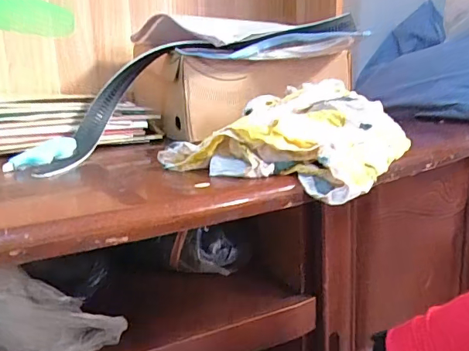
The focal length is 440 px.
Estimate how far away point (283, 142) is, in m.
0.502
